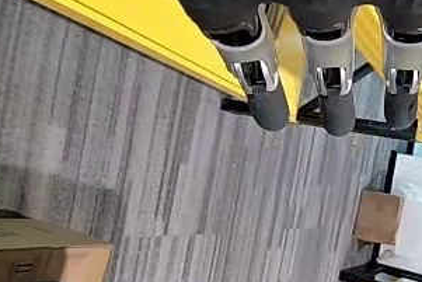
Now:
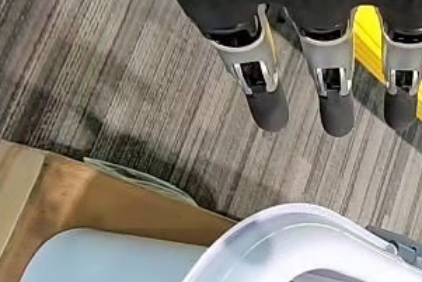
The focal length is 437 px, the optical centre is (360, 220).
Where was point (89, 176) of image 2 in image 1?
out of view
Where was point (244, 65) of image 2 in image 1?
on the gripper
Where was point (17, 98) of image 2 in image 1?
out of view
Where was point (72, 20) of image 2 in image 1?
out of view
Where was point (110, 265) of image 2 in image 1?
out of view
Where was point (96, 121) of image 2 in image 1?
out of view
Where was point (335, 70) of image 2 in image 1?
on the gripper
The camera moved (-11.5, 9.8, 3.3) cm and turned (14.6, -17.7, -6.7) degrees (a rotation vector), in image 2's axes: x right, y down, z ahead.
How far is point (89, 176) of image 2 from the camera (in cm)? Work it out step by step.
Same point in image 1: out of view, so can't triangulate
Depth by eye ≈ 33.3 cm
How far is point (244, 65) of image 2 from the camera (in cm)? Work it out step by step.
Same point in image 1: it moves with the camera, so can't triangulate
Depth by eye ≈ 13.9 cm
